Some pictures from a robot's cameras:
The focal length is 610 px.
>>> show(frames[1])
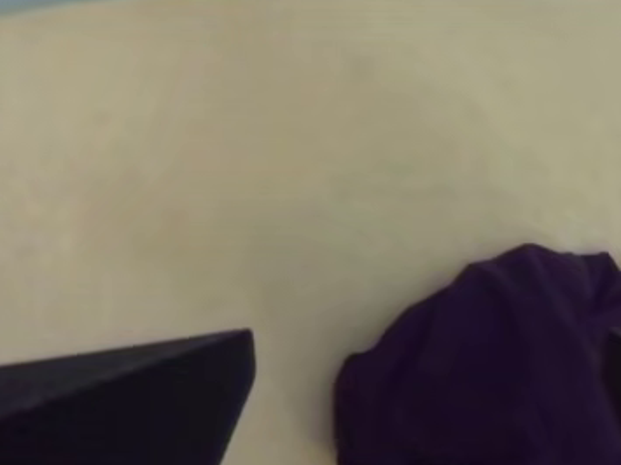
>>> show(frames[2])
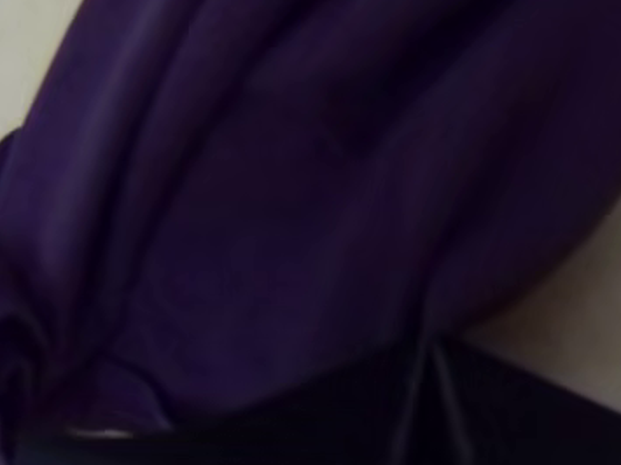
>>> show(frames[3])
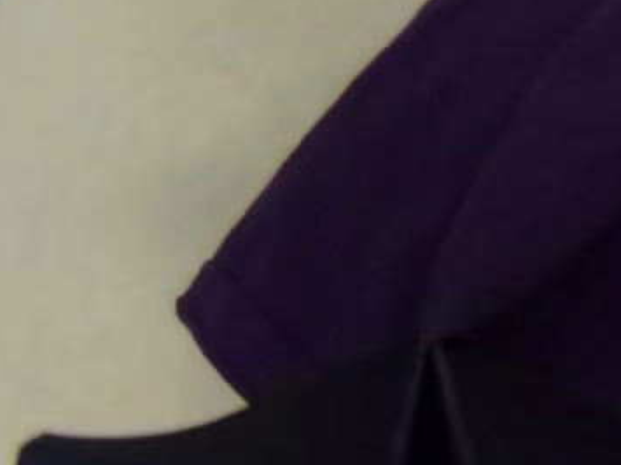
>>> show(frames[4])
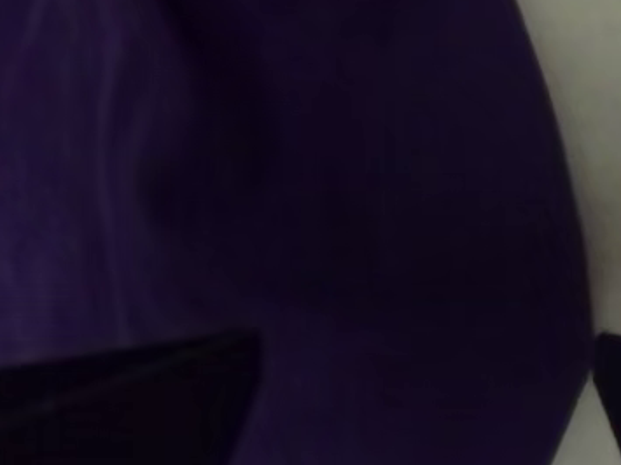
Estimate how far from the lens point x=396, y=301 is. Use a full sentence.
The distance between the camera and point x=396, y=301 comes out to 14.3 cm.
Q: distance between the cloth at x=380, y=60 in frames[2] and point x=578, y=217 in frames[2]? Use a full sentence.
The cloth at x=380, y=60 in frames[2] and point x=578, y=217 in frames[2] are 5.8 cm apart.
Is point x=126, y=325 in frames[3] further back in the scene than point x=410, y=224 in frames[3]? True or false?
true
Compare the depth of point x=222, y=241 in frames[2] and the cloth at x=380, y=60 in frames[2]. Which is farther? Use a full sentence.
Out of point x=222, y=241 in frames[2] and the cloth at x=380, y=60 in frames[2], the one further from the camera is point x=222, y=241 in frames[2].
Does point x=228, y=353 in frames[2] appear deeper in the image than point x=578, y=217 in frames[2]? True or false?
true
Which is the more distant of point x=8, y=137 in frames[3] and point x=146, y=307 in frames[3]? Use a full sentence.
Of point x=8, y=137 in frames[3] and point x=146, y=307 in frames[3], the one with the larger depth is point x=8, y=137 in frames[3].
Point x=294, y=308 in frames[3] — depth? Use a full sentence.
Point x=294, y=308 in frames[3] is at a depth of 17.2 cm.
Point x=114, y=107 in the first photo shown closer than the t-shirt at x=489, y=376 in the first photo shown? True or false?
false
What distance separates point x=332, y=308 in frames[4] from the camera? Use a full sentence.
By my estimate, point x=332, y=308 in frames[4] is 14.7 cm from the camera.
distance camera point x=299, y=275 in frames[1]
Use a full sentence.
The depth of point x=299, y=275 in frames[1] is 27.3 cm.
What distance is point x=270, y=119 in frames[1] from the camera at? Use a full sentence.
The camera sees point x=270, y=119 in frames[1] at a depth of 30.0 cm.
